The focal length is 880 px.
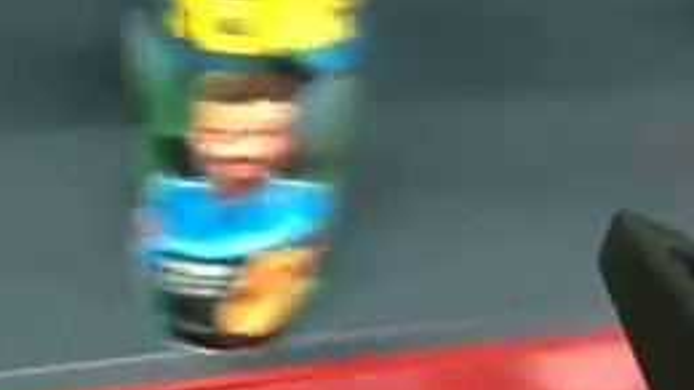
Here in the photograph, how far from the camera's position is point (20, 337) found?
0.894 ft

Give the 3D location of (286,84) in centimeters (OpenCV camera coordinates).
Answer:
(-1.6, -2.6, 21.6)

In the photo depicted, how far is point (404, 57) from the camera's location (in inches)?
17.56

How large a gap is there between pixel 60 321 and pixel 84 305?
11mm

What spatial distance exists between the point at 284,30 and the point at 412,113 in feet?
0.68

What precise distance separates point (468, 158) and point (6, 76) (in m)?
0.21

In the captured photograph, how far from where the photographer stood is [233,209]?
24.0cm

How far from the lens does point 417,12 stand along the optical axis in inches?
19.13

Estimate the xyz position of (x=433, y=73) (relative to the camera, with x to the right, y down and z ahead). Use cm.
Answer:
(3.8, -5.7, 43.8)

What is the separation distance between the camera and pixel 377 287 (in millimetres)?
314

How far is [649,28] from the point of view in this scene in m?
0.50

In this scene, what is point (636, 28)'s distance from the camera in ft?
1.64

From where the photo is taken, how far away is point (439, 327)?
0.997ft

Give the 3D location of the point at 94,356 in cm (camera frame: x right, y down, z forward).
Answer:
(-8.2, 5.2, 27.1)

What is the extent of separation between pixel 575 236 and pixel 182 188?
0.569 feet

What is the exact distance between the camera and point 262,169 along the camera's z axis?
9.07 inches
